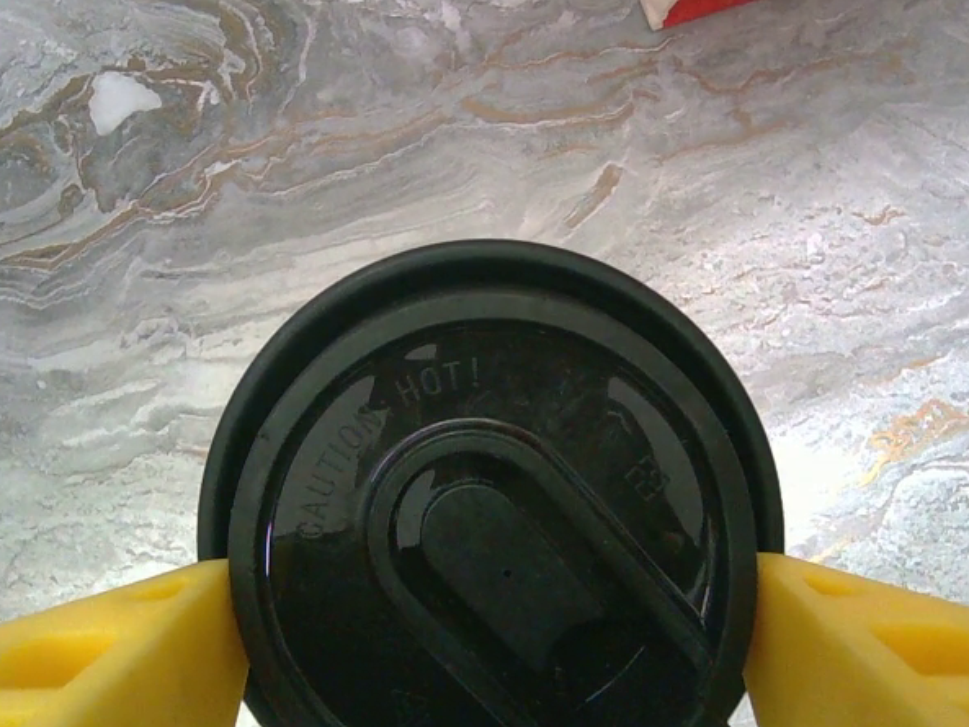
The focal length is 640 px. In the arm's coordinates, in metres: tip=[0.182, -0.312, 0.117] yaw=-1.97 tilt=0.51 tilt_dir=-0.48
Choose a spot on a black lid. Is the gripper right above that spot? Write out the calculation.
Black lid: pixel (492, 499)
Spot straight below the gripper: (489, 595)
Offset right in the picture ~ 0.000 m
Offset up in the picture ~ 0.015 m
Picture right, in the arm's axes = (cos(yaw), sin(yaw)) = (cos(-1.97), sin(-1.97)) = (-0.389, -0.921)
Picture up, in the arm's axes = (-sin(yaw), cos(yaw)) = (0.921, -0.389)
Move = offset right * picture right + offset up * picture up = 0.000 * (-0.389, -0.921) + 0.015 * (0.921, -0.389) = (0.014, -0.006) m
New position = tip + move = (0.182, -0.312) + (0.014, -0.006) = (0.196, -0.318) m
Length of the move = sqrt(0.014**2 + (-0.006)**2) = 0.015 m
Lined up (within 0.02 m)? 0.015 < 0.02, so yes
